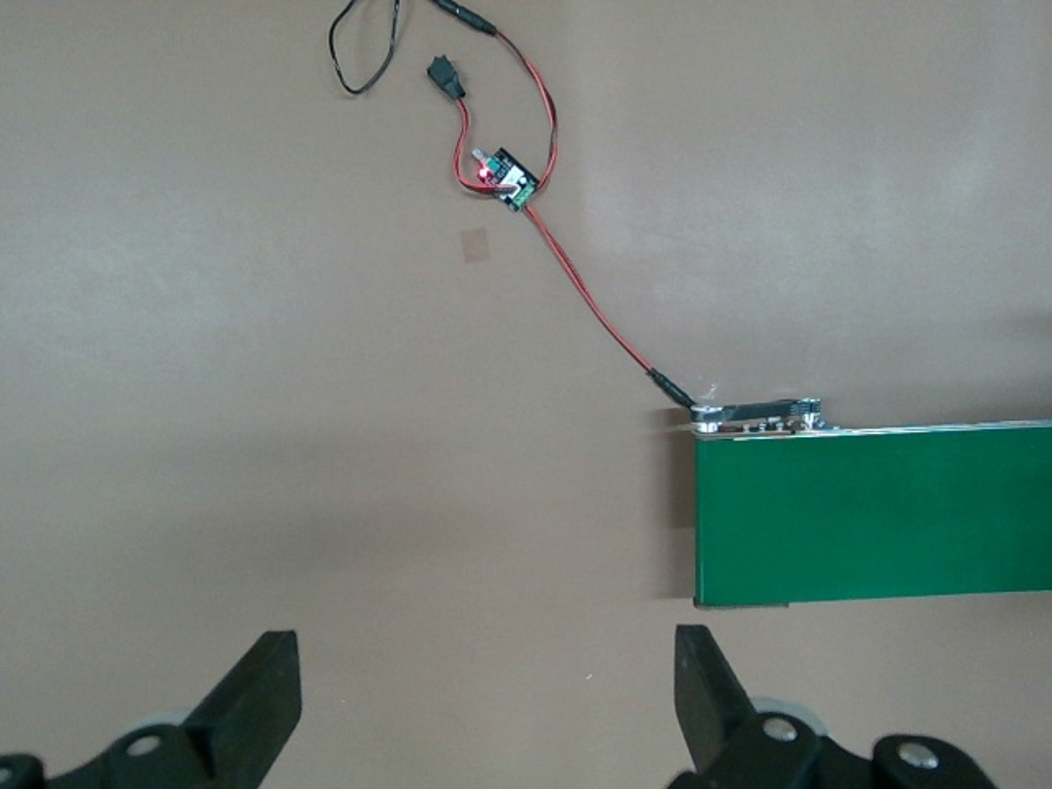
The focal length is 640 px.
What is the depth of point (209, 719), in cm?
11.4
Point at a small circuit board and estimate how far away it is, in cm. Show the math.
Position in the image: (498, 171)
Edges: (475, 150), (529, 198)
Size in the image = sqrt((529 - 475)**2 + (198 - 150)**2) = 72 px
Real size ~ 6.5 cm
Depth = focal length * real size / size in the image = 640 * 6.5 / 72 = 57.8 cm
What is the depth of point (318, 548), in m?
0.623
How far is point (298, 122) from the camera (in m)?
0.572
